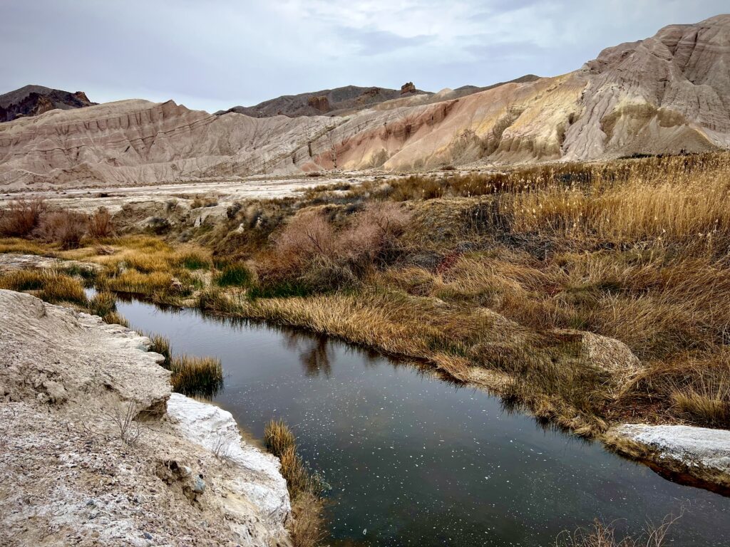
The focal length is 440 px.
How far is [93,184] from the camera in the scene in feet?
184

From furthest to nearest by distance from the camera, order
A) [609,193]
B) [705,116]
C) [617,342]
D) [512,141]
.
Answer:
[512,141] → [705,116] → [609,193] → [617,342]

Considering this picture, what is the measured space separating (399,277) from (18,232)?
54.0 feet

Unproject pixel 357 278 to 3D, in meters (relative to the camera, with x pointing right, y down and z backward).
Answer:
(-0.16, 0.10, -9.62)

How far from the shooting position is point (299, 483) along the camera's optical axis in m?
3.90

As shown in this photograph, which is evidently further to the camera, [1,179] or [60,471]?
[1,179]

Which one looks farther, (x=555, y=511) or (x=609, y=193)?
(x=609, y=193)

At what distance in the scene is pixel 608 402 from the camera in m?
5.00

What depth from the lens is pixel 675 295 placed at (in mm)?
6387

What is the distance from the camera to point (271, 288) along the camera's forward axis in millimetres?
9953

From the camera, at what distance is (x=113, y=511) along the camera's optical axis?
224cm

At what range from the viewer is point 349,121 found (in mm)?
78188

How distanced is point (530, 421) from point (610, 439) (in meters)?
0.79

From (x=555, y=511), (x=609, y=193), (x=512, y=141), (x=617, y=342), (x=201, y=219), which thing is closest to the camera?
(x=555, y=511)

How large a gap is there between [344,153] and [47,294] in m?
65.6

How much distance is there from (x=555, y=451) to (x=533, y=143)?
48247 millimetres

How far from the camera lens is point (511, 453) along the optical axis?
14.3 feet

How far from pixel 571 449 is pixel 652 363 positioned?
1.89 m

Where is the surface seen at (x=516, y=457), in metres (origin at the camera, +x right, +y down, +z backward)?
(1.48, 1.79, -4.27)

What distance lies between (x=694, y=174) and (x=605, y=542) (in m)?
9.42

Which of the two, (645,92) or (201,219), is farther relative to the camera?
(645,92)

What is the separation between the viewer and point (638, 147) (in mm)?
39188

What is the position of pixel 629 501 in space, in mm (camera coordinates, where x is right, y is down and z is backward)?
(2195, 1899, -3646)
